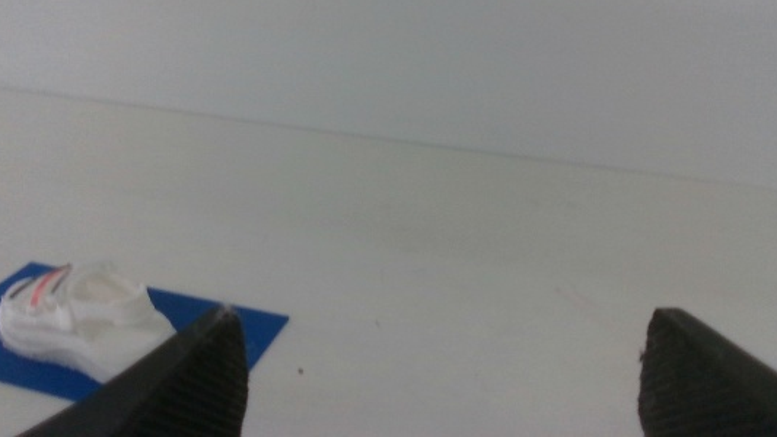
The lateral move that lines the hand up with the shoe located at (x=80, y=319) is 7.4 inches to the left.
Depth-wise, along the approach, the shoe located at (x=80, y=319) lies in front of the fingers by 8.3 inches.
